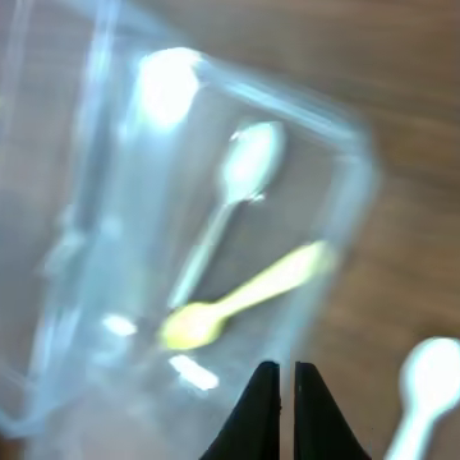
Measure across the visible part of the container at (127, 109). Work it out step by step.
Real size ≈ 34.4 cm
Edges: (123, 420), (177, 33)
Apparent size = sqrt((177 - 123)^2 + (420 - 33)^2) = 391 px
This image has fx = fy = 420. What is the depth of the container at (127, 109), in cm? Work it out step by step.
Distance = focal length * real size / apparent size = 420 * 34.4 / 391 = 37.0 cm
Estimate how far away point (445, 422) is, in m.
0.27
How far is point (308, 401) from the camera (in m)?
0.07
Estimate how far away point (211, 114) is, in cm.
32.4
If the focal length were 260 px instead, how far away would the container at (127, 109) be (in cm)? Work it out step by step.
Distance = focal length * real size / apparent size = 260 * 34.4 / 391 = 22.9 cm
